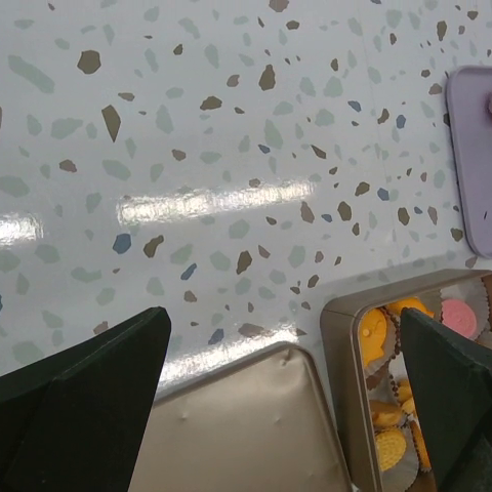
Suppose a fan blew on the pink cookie located at column 458, row 317 from the side that faces the centre of the picture. Which way would it get pushed, left or right?
Answer: Right
Drawing a vertical divider line midway between the pink cookie located at column 458, row 317 and the lid located at column 249, row 427, which side of it is the pink cookie located at column 458, row 317 on, right or left?
Answer: Right
